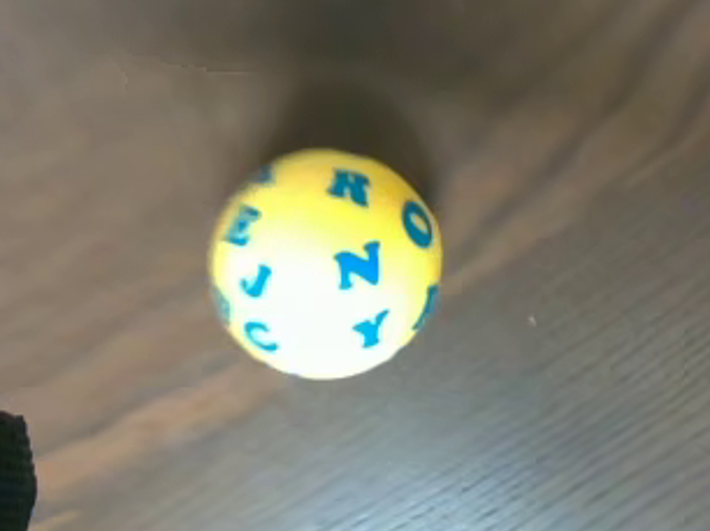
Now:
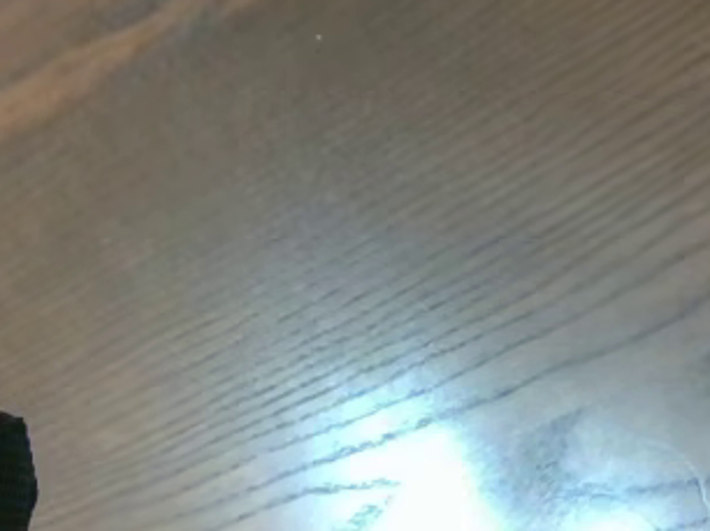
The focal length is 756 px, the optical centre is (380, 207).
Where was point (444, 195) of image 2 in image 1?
[677, 484]
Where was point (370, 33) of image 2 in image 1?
[585, 315]
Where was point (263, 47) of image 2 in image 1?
[473, 333]
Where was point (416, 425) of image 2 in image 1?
out of view
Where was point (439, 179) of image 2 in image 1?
[671, 466]
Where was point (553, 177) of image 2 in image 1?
out of view
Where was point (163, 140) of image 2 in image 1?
[367, 434]
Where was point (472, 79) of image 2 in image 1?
[696, 358]
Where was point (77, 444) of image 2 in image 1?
out of view
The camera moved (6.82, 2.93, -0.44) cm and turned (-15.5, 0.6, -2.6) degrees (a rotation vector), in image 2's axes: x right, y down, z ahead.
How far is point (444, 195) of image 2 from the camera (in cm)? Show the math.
Same point in image 1: (677, 484)
Lens distortion: small
With the camera's turn undone = (677, 484) rotated by (15.5, -0.6, 2.6) degrees = (643, 279)
Shift in x = 643 - 444 = 199 px
Pixels from centre = 643 - 380 = 263 px
Depth = (focal length * move right - pixels from centre * move ahead) / shift = (756 * 6.82 - 263 * (-0.44)) / 199 = (5155.92 - (-115.72)) / 199 = 5271.64 / 199 = 26.5 cm
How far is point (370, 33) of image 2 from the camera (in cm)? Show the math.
Same point in image 1: (585, 315)
Lens distortion: small
With the camera's turn undone = (585, 315) rotated by (15.5, -0.6, 2.6) degrees = (575, 118)
Shift in x = 575 - 370 = 205 px
Pixels from centre = 575 - 380 = 195 px
Depth = (focal length * move right - pixels from centre * move ahead) / shift = (756 * 6.82 - 195 * (-0.44)) / 205 = (5155.92 - (-85.8)) / 205 = 5241.72 / 205 = 25.6 cm
